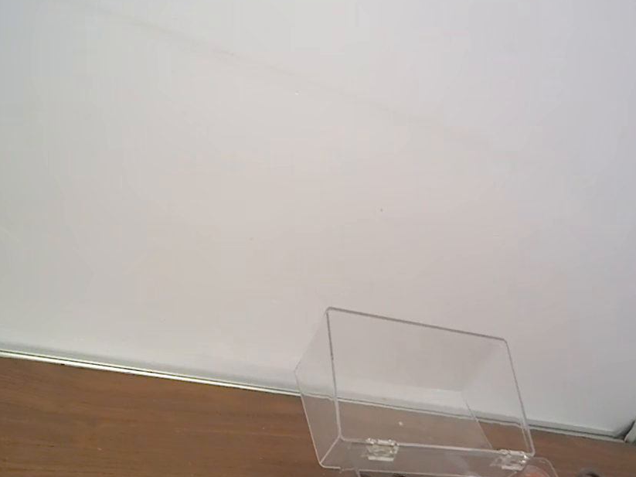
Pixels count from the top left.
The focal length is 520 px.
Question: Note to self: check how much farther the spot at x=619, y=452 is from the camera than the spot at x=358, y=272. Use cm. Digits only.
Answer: 16

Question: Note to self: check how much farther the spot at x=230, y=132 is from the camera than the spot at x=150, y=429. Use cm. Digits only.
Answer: 7

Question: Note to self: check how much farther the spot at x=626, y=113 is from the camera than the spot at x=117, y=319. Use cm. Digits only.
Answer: 11

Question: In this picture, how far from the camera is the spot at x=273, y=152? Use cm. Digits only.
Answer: 51

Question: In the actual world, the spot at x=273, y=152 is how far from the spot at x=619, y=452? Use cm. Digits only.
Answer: 62

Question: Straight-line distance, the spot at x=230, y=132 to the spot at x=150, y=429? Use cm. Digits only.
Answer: 26

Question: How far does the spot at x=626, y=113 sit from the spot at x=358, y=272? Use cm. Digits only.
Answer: 32

